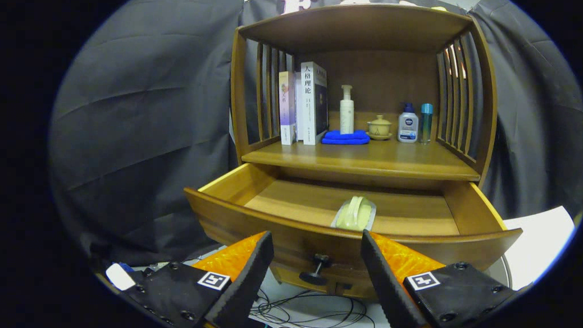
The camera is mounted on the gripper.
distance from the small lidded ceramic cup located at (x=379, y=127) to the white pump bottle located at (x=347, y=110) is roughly 11.6 centimeters
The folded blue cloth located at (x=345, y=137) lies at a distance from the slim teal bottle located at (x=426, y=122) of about 25.9 centimeters.
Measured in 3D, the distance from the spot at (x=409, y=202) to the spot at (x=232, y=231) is 38.5 centimeters.
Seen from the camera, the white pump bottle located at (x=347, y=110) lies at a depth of 52.6 centimeters.
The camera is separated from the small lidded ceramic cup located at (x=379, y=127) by 50.8 centimeters.
